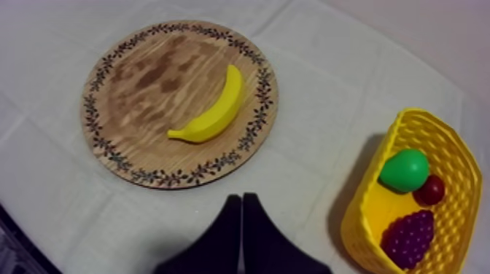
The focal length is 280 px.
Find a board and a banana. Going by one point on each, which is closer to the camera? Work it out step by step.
Board: pixel (138, 80), depth ~ 41.5 cm
Banana: pixel (211, 113), depth ~ 36.8 cm
Comparison: 36.8 < 41.5
Answer: banana
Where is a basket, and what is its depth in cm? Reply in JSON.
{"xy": [445, 138], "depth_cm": 34.4}
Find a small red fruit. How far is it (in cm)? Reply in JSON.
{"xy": [430, 189], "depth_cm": 35.8}
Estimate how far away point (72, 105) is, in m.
0.38
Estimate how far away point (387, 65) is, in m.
0.51
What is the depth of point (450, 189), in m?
0.36
